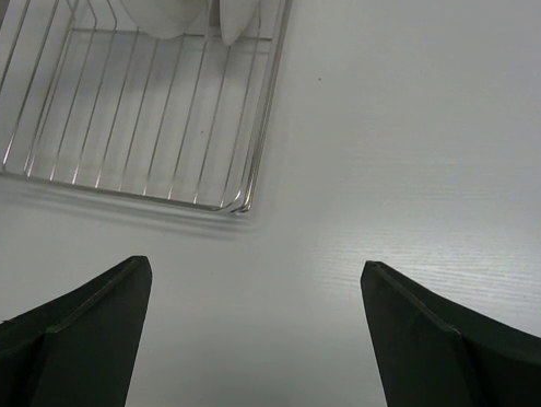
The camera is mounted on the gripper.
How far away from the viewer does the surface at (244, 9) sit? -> Approximately 15.6in
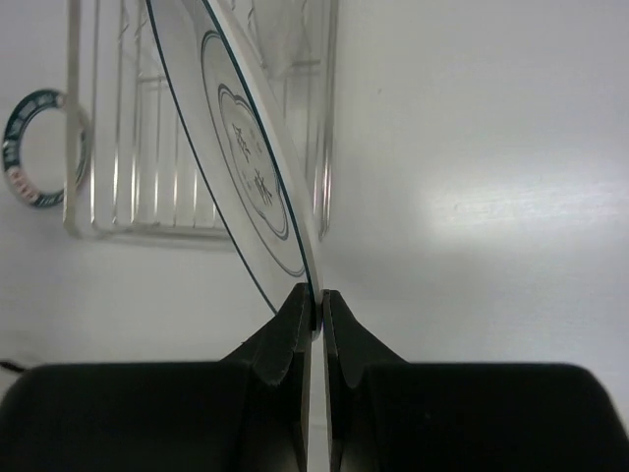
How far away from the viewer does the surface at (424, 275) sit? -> Approximately 16.6in
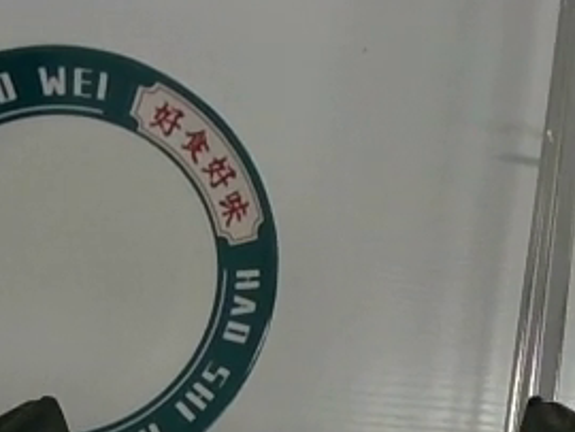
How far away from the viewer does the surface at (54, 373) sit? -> Approximately 13.0in
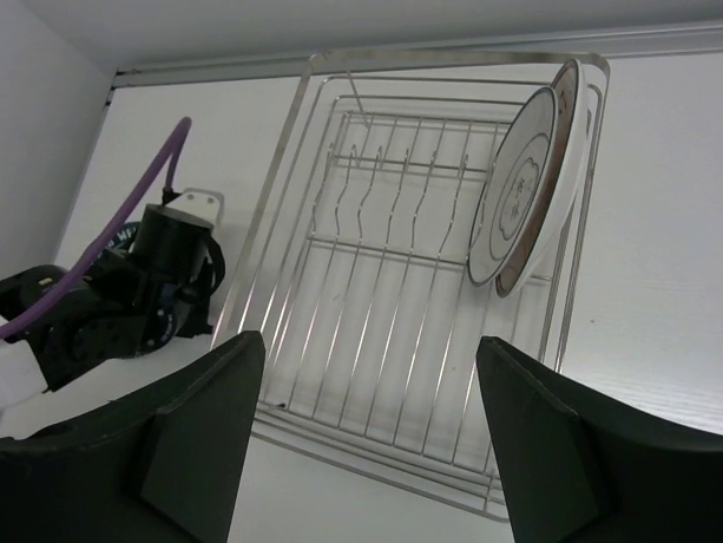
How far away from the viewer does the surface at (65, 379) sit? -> Approximately 13.2in
